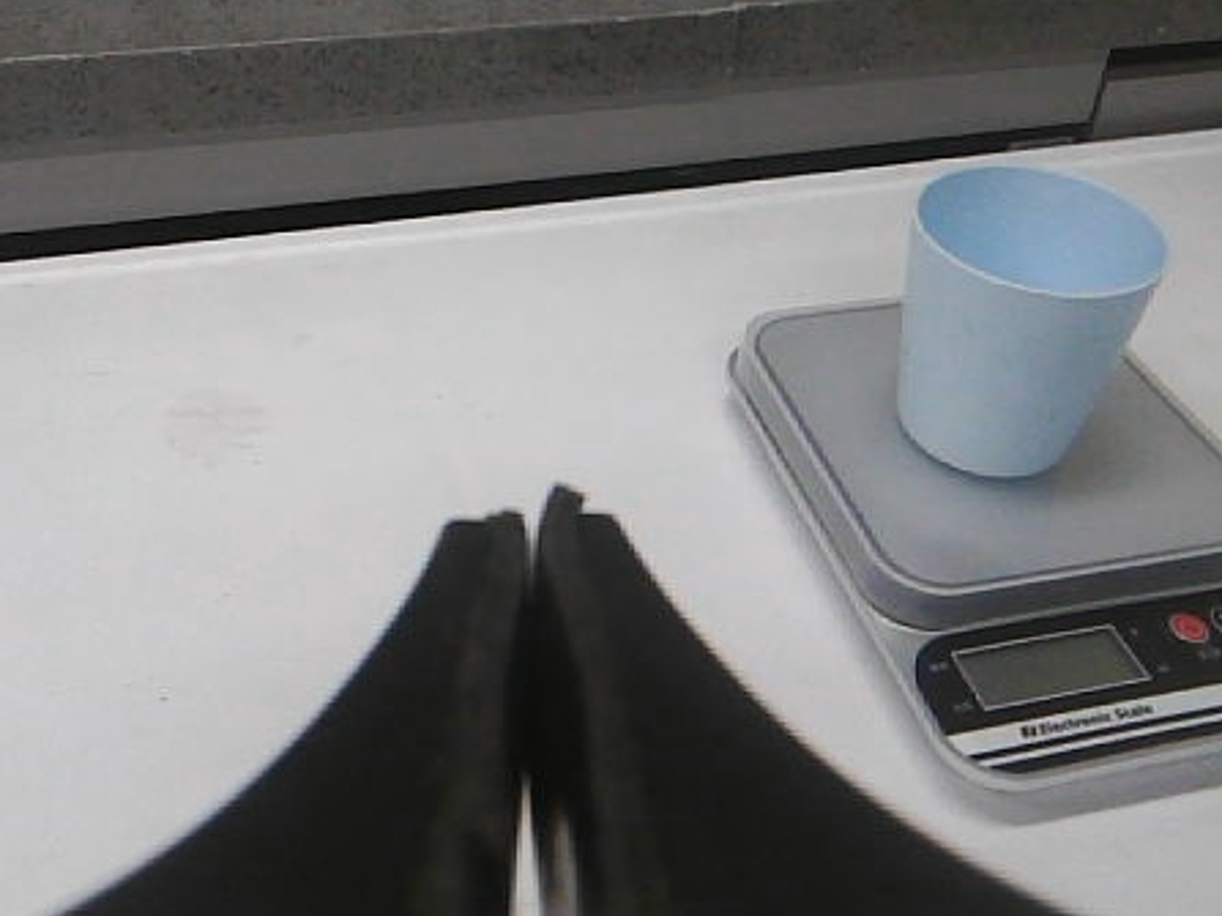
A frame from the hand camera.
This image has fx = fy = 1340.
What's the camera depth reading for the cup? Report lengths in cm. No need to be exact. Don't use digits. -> thirty-nine centimetres
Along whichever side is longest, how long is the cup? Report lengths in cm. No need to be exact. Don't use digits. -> ten centimetres
